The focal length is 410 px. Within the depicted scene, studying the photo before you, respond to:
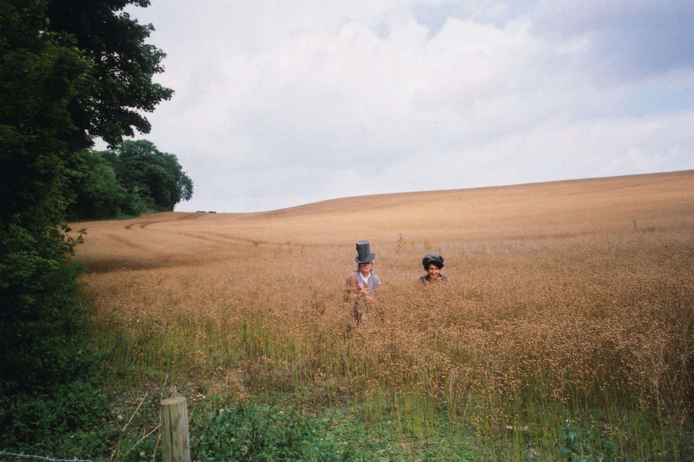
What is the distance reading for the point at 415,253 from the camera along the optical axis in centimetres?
1572

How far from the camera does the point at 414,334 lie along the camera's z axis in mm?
5203

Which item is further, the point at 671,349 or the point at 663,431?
the point at 671,349

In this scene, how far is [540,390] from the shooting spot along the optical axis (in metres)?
4.29

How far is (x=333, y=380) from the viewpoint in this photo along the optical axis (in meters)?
5.22

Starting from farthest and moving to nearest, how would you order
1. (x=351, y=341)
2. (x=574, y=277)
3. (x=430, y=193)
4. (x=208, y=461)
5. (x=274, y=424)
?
(x=430, y=193) → (x=574, y=277) → (x=351, y=341) → (x=274, y=424) → (x=208, y=461)

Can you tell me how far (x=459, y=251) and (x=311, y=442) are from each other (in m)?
11.9

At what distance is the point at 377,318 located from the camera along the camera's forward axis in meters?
6.32

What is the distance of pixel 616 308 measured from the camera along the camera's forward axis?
557 cm

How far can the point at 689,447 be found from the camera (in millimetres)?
3600

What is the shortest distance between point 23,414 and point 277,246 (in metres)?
16.7

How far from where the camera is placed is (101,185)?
35.2 m

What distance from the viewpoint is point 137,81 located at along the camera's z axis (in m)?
12.9

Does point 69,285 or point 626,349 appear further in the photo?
point 69,285

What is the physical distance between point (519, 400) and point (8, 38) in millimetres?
7473

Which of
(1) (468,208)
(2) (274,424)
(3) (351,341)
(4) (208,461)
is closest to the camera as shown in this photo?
(4) (208,461)

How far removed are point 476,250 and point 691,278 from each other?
8263mm

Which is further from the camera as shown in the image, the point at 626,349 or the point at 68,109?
the point at 68,109

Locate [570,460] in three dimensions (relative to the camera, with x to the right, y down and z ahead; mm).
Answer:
(1929, 1979, 3564)

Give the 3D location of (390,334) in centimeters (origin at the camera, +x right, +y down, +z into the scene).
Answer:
(61, 143, 572)

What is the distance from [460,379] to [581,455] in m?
1.42

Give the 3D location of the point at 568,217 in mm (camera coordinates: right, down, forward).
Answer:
(12933, -785, 24203)

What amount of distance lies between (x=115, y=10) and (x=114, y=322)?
10099mm
